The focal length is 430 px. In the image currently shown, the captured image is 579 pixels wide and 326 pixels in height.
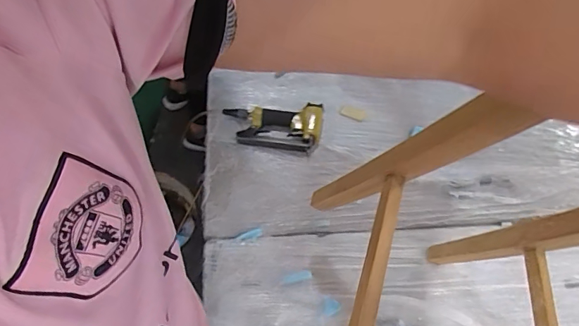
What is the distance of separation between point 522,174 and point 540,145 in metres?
0.123

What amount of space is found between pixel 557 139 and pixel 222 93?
84.7 cm

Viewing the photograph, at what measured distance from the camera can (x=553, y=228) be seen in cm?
66.0

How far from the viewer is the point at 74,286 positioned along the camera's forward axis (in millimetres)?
228

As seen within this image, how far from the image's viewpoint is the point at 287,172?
3.216 feet

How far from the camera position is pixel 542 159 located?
1027 mm

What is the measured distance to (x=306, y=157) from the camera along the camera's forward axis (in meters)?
1.003

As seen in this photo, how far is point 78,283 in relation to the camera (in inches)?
9.07

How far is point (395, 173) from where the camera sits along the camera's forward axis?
1.984 feet

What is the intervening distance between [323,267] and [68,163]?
0.714 m

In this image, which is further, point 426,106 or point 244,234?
point 426,106

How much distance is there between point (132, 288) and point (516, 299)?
2.700 ft

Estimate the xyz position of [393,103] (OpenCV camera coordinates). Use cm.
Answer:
(26.8, -15.4, 111.3)

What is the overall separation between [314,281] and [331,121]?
401 millimetres

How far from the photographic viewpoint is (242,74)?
113.5 centimetres

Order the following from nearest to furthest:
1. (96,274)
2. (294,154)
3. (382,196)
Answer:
(96,274) < (382,196) < (294,154)

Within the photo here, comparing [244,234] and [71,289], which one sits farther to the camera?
[244,234]

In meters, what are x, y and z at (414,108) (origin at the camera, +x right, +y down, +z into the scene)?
(0.321, -0.140, 1.107)

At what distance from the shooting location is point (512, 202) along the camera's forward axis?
975 millimetres

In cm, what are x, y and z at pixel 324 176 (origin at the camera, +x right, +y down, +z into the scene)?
(7.8, 2.9, 96.8)

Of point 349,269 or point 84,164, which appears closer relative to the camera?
point 84,164

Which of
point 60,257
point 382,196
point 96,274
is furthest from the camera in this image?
point 382,196

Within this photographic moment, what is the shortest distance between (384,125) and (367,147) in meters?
0.091
